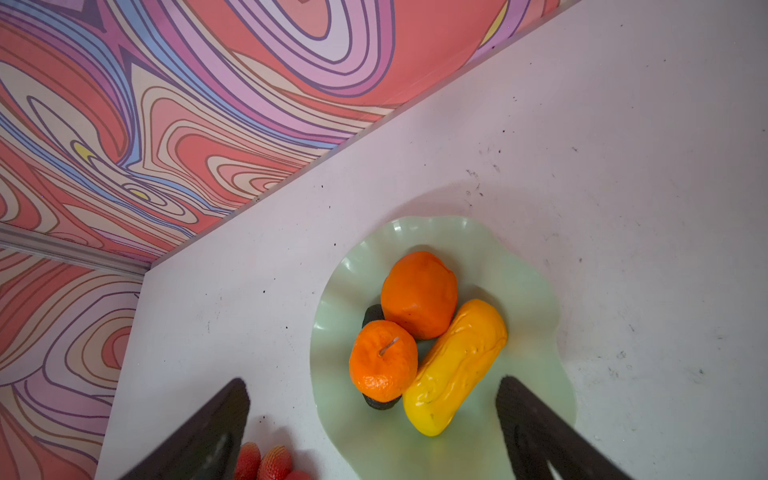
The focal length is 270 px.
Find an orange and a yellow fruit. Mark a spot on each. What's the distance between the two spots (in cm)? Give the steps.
Orange: pixel (420, 292), depth: about 23.2 cm
Yellow fruit: pixel (460, 359), depth: about 22.4 cm
Difference in the image plane: about 6.0 cm
Depth difference = 23.2 - 22.4 = 0.8 cm
Distance = sqrt(difference in the image plane^2 + depth difference^2) = sqrt(6.0^2 + 0.8^2) = 6.1 cm
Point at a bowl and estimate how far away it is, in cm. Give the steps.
Pixel: (382, 445)
Edge pixels: (310, 351), (556, 345)
Apparent size = sqrt((556 - 310)^2 + (351 - 345)^2) = 246 px
Actual size: about 21.9 cm
Depth = focal length * actual size / apparent size = 270 * 21.9 / 246 = 24.0 cm
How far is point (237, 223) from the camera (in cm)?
56.1
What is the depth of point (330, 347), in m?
0.289
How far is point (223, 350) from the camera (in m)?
0.448
